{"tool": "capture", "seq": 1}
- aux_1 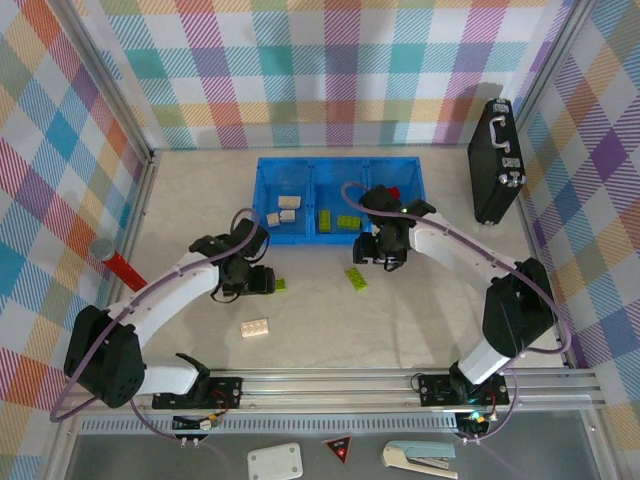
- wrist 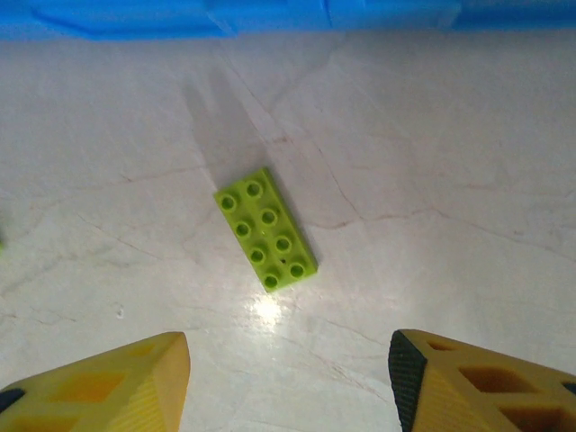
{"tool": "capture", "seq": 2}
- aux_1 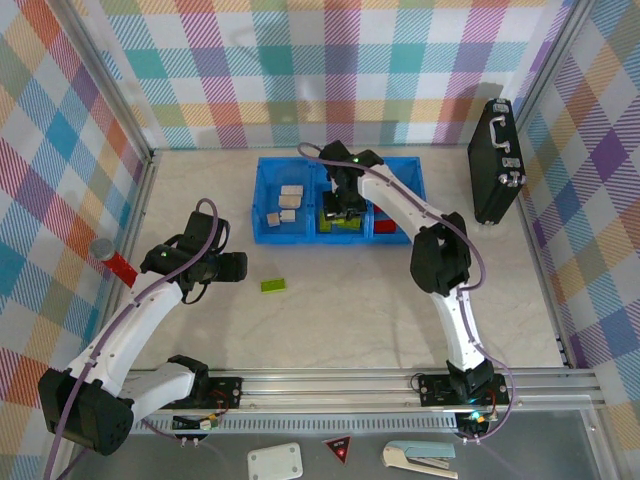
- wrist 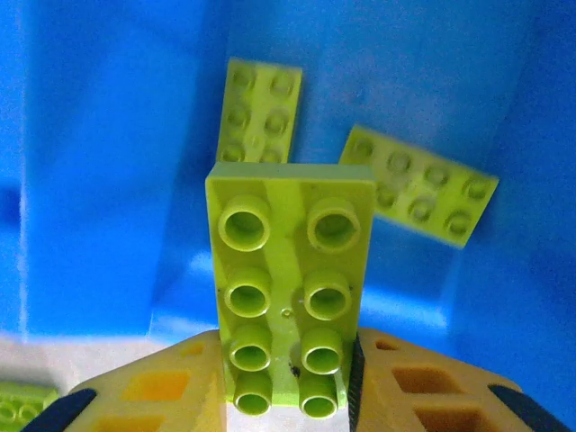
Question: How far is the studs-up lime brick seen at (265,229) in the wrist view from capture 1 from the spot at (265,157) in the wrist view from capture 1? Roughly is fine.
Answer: Around 4 cm.

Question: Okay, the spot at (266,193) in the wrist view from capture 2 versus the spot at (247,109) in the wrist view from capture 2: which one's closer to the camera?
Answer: The spot at (266,193) in the wrist view from capture 2 is in front.

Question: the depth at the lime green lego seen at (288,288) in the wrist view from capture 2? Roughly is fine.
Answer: 8 cm.

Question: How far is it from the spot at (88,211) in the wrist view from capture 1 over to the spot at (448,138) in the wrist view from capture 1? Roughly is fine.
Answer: Just about 21 cm.

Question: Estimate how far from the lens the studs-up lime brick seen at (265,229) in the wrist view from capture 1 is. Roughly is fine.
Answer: It's about 19 cm away.

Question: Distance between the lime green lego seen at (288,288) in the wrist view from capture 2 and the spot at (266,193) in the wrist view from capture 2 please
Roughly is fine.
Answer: Around 2 cm.

